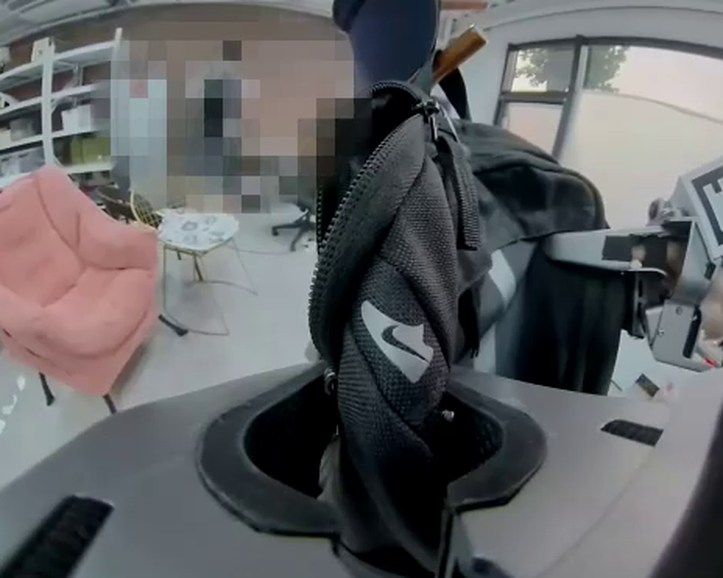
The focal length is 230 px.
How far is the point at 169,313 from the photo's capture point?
3.727 ft

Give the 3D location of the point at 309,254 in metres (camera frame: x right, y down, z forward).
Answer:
(-0.438, -0.281, 1.932)

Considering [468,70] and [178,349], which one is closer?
[178,349]

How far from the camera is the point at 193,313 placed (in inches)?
46.83

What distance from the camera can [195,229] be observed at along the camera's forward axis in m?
1.01

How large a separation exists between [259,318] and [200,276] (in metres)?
0.59

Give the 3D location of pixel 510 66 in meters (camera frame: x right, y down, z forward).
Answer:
(1.743, -2.461, 1.675)

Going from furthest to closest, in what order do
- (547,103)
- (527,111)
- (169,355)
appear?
(527,111) > (547,103) > (169,355)

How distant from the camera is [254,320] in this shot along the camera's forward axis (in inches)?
49.82

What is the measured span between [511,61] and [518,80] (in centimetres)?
24.5

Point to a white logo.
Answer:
[398, 340]

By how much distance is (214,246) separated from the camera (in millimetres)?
954

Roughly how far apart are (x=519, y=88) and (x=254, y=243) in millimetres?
3307

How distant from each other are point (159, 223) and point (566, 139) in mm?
3309

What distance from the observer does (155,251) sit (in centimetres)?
76.0

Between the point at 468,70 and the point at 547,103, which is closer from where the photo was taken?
the point at 547,103

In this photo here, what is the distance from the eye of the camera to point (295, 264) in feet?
5.85

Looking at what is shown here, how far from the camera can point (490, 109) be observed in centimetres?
208.1
